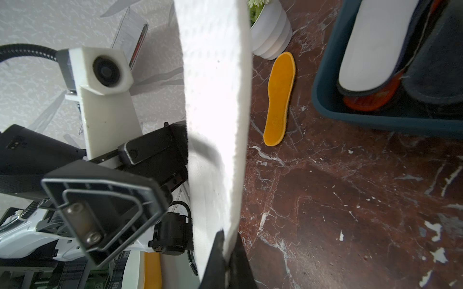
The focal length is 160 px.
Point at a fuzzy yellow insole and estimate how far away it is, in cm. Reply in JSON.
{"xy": [283, 69], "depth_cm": 40.7}
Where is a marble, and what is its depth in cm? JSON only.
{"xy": [352, 207], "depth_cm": 22.2}
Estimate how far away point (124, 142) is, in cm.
15.4
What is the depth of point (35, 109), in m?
0.495
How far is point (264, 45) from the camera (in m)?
0.412
